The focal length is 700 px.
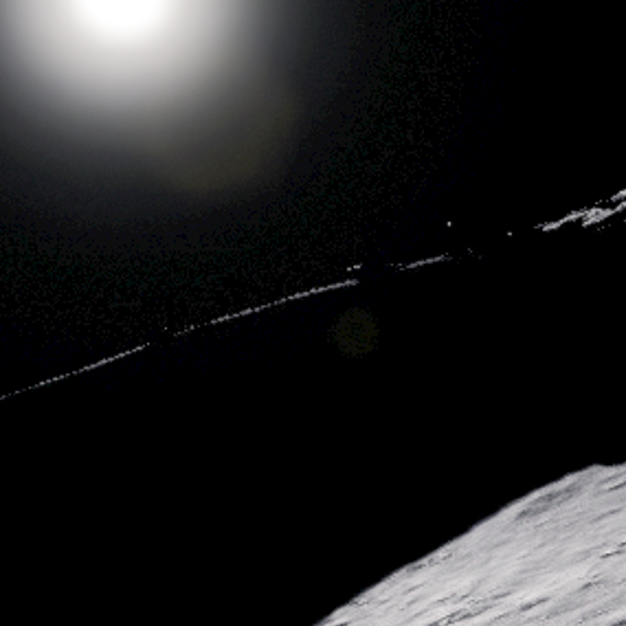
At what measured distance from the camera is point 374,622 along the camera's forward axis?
93.0ft

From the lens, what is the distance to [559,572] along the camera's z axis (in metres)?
23.9

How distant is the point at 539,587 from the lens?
23.2 m

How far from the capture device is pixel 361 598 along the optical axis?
32.3m

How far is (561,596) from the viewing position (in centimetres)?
2163

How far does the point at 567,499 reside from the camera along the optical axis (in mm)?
31927

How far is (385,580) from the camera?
32.9 meters

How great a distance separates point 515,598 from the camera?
76.4 ft

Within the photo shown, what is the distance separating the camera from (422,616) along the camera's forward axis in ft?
85.9

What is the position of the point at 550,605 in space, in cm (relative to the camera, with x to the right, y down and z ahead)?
(792, 984, 2137)
